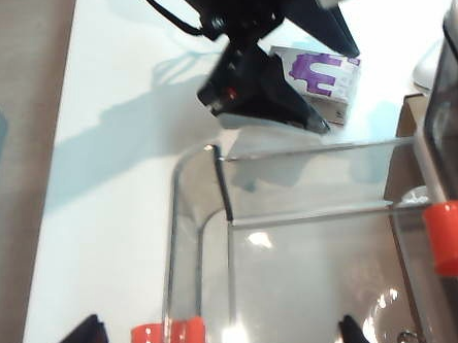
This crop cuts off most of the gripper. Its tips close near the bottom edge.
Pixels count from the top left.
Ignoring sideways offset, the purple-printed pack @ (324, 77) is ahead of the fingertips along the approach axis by eleven inches.
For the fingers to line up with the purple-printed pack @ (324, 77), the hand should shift two inches to the right.
